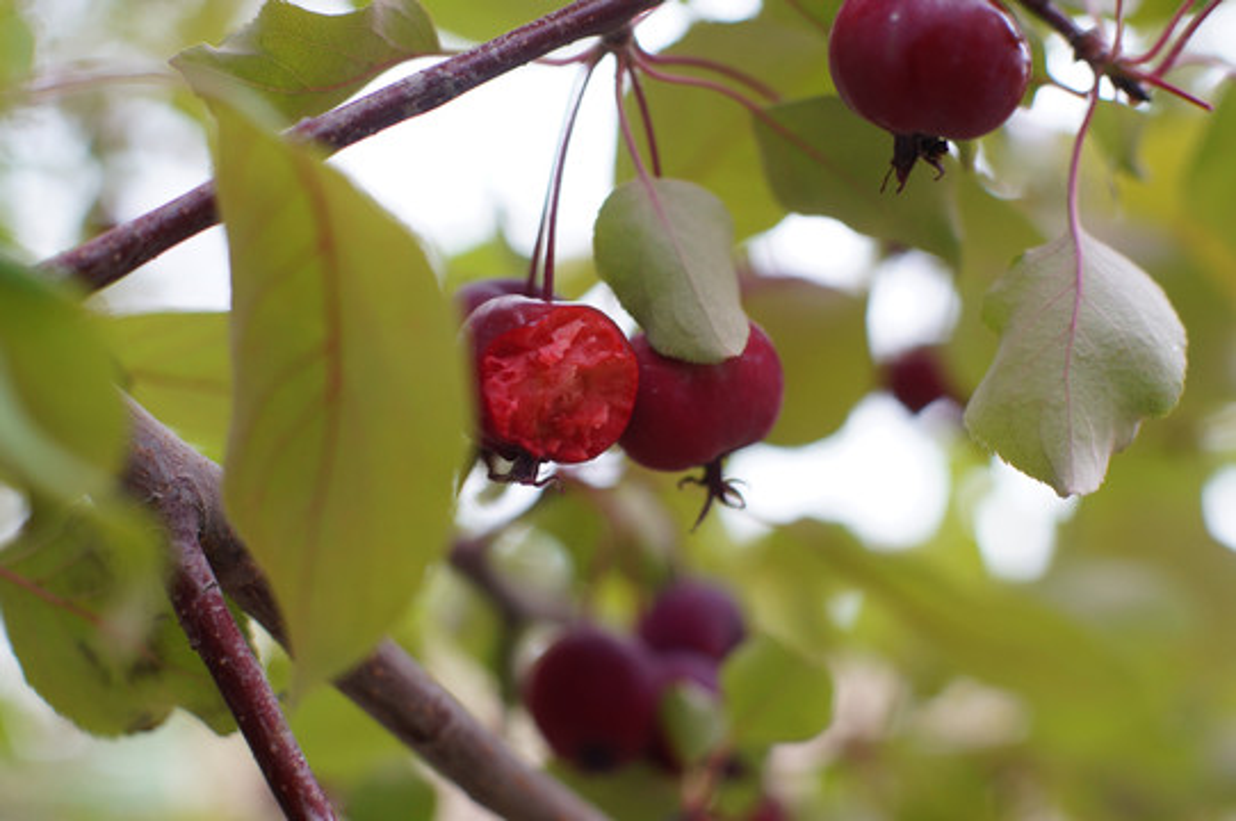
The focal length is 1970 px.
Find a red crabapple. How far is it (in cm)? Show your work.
Position in the image: (550, 379)
Endpoints: (495, 297), (598, 454)
Span in the image = √((598 − 495)² + (454 − 297)²) = 188 px
Real span ≈ 2.4 cm
Distance = focal length × real span ÷ span in the image = 1970 × 2.4 ÷ 188 = 25.1 cm
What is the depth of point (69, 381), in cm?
18.0
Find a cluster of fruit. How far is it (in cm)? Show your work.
Position in the image: (605, 388)
Endpoints: (473, 363), (776, 418)
Span in the image = √((776 − 473)² + (418 − 363)²) = 308 px
Real span ≈ 3.9 cm
Distance = focal length × real span ÷ span in the image = 1970 × 3.9 ÷ 308 = 24.9 cm
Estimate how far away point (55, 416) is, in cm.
18.1
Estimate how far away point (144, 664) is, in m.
0.271
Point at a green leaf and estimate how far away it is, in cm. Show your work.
Position in the image: (336, 397)
Endpoints: (304, 147), (363, 653)
Span in the image = √((363 − 304)² + (653 − 147)²) = 509 px
Real span ≈ 5.2 cm
Distance = focal length × real span ÷ span in the image = 1970 × 5.2 ÷ 509 = 20.1 cm
